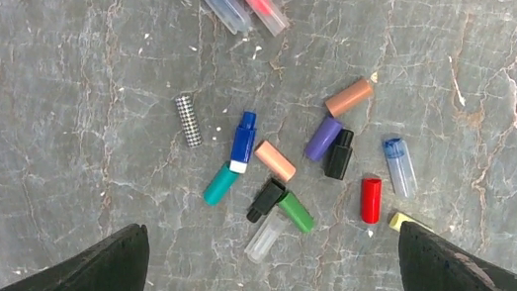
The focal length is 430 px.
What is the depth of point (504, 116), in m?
0.28
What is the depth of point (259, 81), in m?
0.29
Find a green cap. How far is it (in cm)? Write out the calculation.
Position in the image: (296, 212)
Endpoints: (282, 196), (312, 228)
Apparent span = √((312 − 282)² + (228 − 196)²) = 44 px
Real span ≈ 3.2 cm
Distance from the camera = focal length × real span / apparent span = 430 × 3.2 / 44 = 31.3 cm
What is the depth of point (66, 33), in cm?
28.7
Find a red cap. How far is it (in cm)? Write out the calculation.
Position in the image: (371, 200)
Endpoints: (371, 178), (371, 224)
Apparent span = 224 − 178 = 46 px
Real span ≈ 3.2 cm
Distance from the camera = focal length × real span / apparent span = 430 × 3.2 / 46 = 29.9 cm
